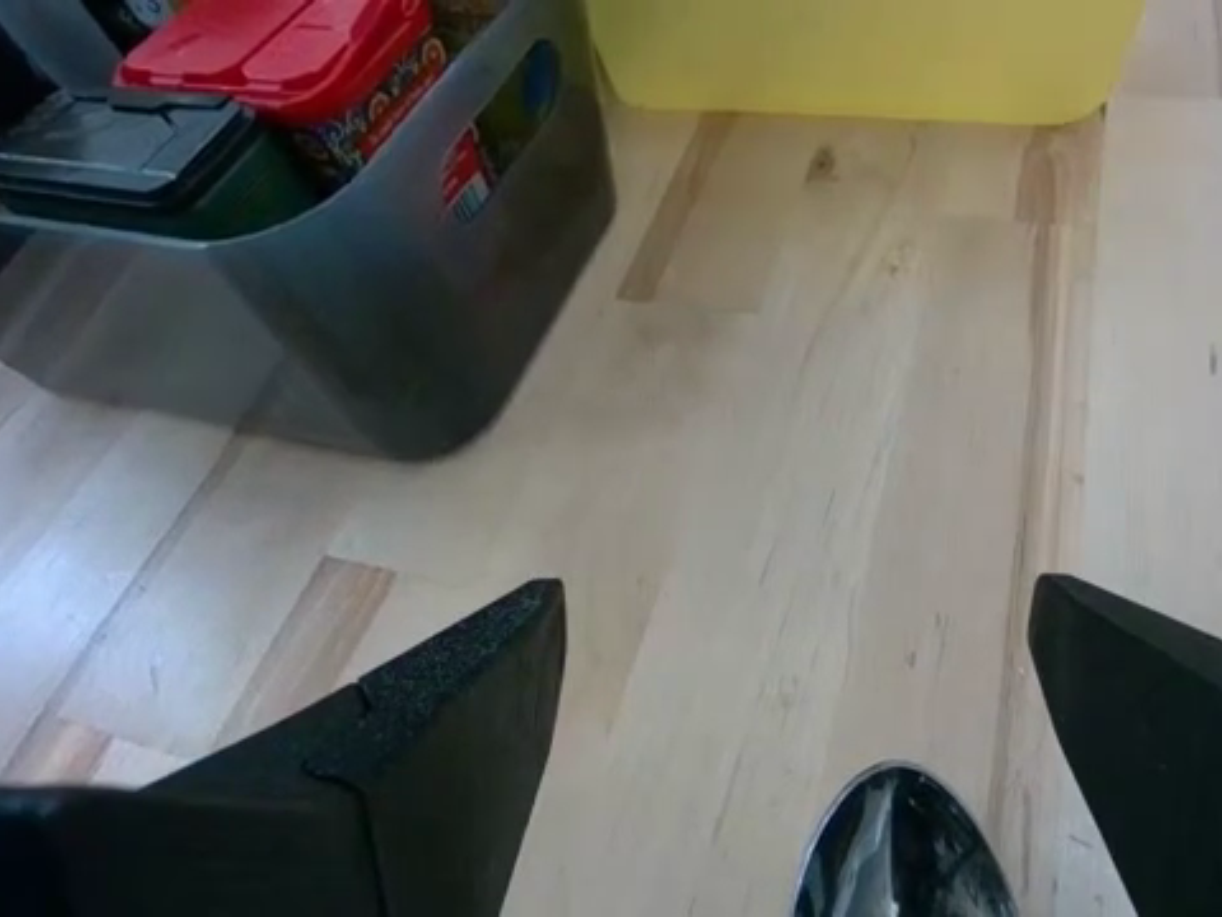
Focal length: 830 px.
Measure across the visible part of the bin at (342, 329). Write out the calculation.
True span ≈ 17.9 cm
Edges: (34, 378), (610, 182)
Span in the image = √((610 − 34)² + (378 − 182)²) = 608 px
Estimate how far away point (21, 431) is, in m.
0.24
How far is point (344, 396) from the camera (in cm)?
19.7
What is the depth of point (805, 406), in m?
0.21
